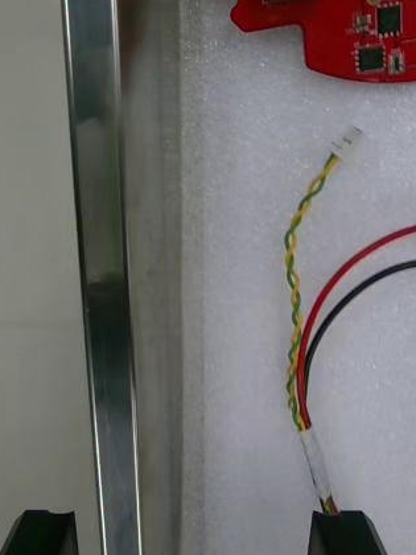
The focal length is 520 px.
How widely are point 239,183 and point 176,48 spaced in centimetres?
3.7

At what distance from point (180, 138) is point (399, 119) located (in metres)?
0.054

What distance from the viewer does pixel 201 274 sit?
14.4 centimetres

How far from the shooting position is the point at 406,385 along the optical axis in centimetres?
14.7

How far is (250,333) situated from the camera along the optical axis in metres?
0.148

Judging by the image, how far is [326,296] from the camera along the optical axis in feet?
0.468

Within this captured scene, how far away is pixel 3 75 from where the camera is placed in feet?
0.453

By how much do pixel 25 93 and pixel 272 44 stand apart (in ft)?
0.218

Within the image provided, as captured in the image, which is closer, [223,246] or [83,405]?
[223,246]

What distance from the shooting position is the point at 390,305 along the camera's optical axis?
5.57 inches

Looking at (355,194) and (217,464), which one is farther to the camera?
(217,464)

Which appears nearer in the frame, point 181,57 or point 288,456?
point 181,57

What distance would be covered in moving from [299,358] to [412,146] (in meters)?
0.063

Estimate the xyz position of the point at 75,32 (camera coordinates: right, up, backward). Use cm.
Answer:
(-2.7, 5.0, -10.5)

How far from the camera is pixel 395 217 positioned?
135 millimetres

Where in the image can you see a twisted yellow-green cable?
(295,287)

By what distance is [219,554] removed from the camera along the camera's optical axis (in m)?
0.169

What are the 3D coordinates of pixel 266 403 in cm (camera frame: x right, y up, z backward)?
(1.7, -3.7, -15.3)
